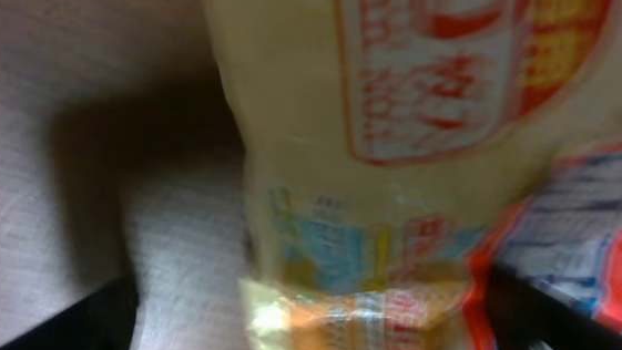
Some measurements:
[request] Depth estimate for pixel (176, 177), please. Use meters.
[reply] 0.089 m
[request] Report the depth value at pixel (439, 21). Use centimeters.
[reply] 7.4 cm
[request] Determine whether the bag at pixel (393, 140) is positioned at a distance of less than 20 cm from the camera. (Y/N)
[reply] Y
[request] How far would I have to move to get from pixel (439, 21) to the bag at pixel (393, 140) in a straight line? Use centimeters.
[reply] 2.6 cm
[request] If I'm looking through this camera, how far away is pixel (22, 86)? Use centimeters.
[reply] 7.3 cm
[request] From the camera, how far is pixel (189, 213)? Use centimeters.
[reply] 9.3 cm
